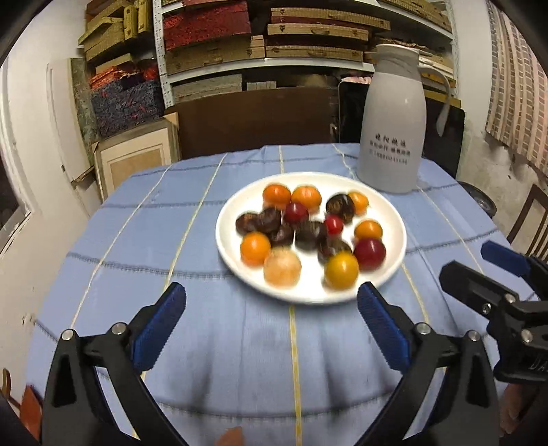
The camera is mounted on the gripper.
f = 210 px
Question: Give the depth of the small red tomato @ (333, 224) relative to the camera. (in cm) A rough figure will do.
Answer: about 26 cm

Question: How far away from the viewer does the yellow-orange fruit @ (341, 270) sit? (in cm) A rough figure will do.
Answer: about 20 cm

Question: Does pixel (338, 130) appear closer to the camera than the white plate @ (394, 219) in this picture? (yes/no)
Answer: no

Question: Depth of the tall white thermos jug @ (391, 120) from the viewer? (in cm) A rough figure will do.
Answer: about 29 cm

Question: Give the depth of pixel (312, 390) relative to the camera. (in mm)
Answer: about 143 mm

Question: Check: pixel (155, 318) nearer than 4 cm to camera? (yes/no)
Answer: no

